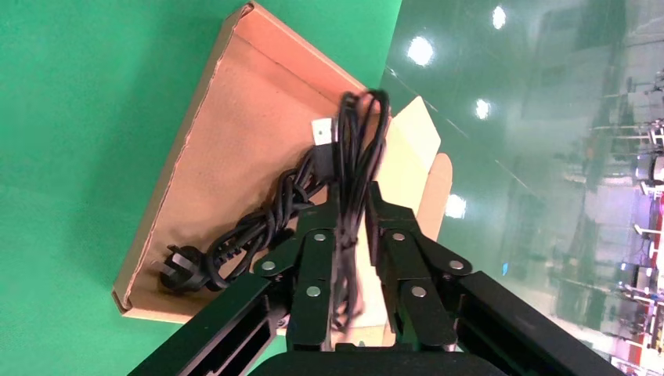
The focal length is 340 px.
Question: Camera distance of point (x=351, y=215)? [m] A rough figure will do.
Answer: 0.15 m

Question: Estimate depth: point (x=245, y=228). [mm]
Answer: 264 mm

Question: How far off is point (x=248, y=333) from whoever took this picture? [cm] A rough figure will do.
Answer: 9 cm

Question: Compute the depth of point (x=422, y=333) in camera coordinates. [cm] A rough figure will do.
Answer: 7 cm

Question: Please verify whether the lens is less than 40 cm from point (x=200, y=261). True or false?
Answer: True

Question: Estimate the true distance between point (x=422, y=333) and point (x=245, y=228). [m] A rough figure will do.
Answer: 0.21 m

